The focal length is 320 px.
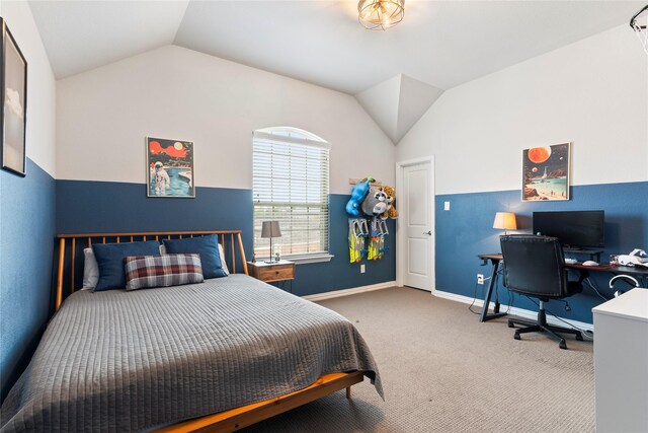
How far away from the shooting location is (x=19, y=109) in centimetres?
166

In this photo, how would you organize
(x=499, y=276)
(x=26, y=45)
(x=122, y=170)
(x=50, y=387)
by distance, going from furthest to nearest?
(x=499, y=276) > (x=122, y=170) > (x=26, y=45) > (x=50, y=387)

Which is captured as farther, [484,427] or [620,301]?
[484,427]

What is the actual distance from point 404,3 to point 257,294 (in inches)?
103

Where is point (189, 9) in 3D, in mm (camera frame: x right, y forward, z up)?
(-1156, 2760, 1780)

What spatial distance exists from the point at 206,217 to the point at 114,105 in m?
1.37

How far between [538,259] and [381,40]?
2.56 metres

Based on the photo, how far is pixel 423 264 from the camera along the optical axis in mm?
4922

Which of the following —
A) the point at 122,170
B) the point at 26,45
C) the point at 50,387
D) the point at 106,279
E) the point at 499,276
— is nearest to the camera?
the point at 50,387

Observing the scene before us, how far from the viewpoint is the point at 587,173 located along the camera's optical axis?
10.6 ft

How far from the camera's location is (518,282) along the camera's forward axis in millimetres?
3018

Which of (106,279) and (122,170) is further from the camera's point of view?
(122,170)

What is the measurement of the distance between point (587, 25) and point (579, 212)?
176cm

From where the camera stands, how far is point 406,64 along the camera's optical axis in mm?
3789

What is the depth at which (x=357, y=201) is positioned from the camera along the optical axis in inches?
177

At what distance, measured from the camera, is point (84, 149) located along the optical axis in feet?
9.73

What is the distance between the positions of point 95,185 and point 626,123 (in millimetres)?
5000

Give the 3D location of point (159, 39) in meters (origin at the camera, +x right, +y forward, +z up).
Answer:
(-1.58, 3.08, 1.71)

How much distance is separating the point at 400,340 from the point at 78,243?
3.10 m

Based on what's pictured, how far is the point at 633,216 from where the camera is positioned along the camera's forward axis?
295 centimetres

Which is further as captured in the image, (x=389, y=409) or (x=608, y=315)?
(x=389, y=409)

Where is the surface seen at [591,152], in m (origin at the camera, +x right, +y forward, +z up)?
(2.67, 3.20, 0.64)

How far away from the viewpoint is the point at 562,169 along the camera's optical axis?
3.40 m
